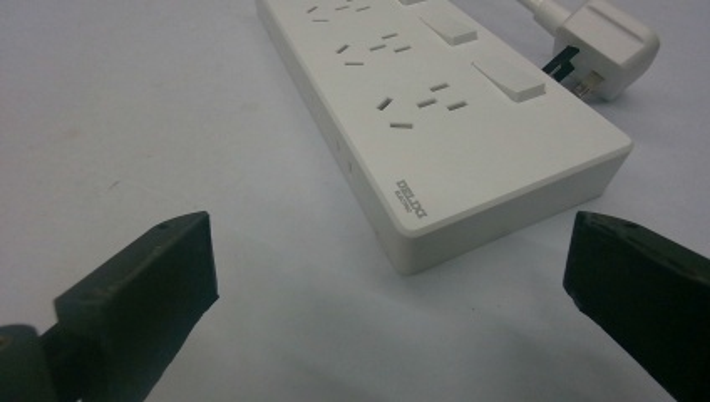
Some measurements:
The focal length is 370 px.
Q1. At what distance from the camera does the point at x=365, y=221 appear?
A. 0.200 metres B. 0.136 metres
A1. B. 0.136 metres

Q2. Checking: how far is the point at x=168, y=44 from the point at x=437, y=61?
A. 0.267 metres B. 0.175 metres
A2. B. 0.175 metres

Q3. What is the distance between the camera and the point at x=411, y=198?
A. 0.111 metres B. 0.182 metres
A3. A. 0.111 metres

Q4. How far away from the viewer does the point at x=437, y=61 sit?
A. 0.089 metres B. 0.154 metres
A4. B. 0.154 metres

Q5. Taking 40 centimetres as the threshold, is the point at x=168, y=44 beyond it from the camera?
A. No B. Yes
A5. A. No

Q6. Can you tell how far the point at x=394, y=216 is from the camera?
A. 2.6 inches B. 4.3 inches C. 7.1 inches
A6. B. 4.3 inches

